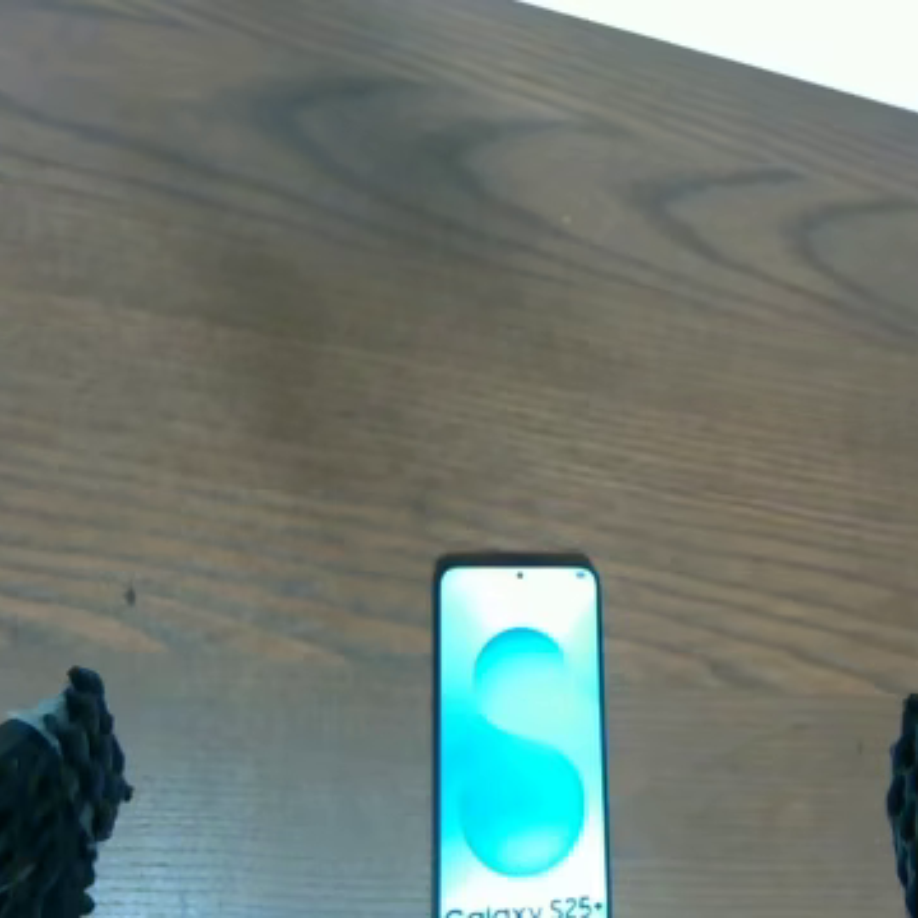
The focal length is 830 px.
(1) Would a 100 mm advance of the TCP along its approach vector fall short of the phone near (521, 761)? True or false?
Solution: True.
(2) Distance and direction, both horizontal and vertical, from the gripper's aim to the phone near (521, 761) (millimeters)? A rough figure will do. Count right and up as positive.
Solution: (3, -197)
